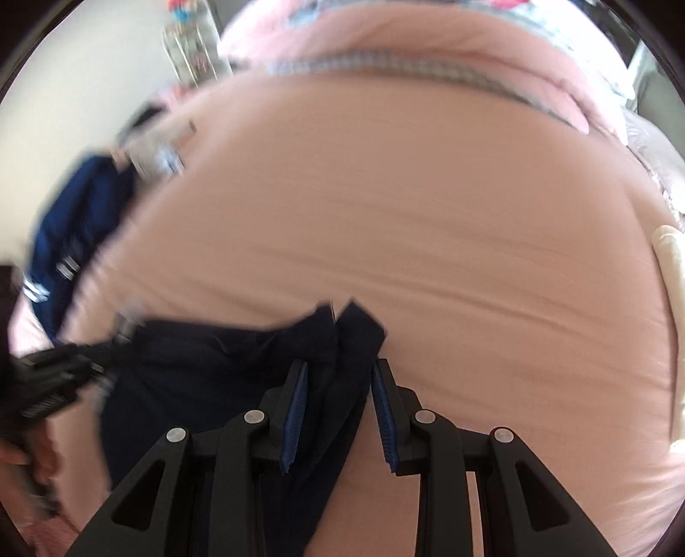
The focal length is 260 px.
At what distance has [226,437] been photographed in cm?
6.7

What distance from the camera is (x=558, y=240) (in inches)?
6.59

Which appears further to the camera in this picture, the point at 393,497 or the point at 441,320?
the point at 441,320

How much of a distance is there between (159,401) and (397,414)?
17.8 centimetres

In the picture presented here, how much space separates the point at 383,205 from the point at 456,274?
0.08 metres

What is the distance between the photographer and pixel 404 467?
0.07 meters

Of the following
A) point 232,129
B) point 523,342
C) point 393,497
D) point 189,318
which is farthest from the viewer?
point 232,129

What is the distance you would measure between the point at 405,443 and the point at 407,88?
1.609 ft

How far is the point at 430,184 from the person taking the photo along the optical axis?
213 millimetres

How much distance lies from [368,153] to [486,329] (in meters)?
0.21

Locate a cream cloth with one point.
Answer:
[668, 257]

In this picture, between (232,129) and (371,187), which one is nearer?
(371,187)

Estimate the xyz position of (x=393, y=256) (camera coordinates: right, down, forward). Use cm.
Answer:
(3.5, -2.7, 18.2)

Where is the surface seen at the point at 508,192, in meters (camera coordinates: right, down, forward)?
(0.154, -0.096, 0.199)

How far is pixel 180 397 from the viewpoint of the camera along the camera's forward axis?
0.517 ft

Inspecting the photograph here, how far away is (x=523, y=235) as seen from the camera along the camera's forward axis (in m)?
0.17

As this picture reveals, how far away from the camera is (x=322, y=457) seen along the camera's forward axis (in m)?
0.13

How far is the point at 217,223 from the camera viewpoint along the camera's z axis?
230 mm
